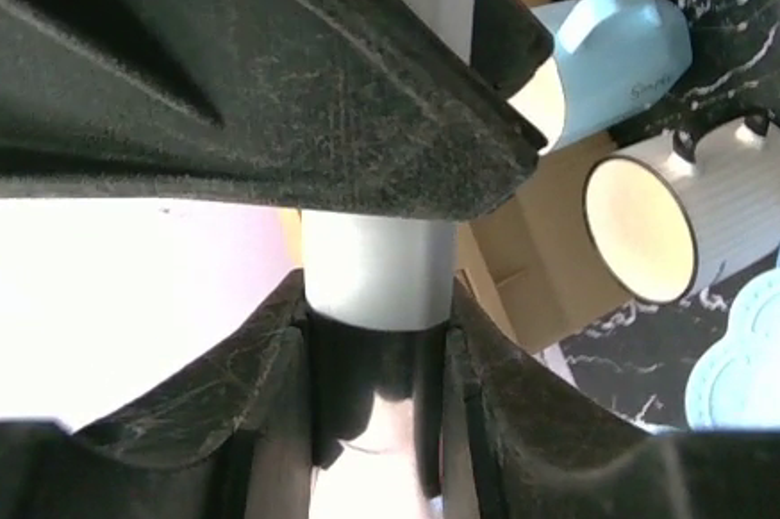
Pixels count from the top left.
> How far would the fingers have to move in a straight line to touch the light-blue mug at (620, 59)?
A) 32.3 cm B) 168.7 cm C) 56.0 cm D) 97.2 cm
A
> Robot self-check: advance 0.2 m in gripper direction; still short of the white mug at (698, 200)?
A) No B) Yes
A
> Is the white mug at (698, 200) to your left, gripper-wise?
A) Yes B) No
B
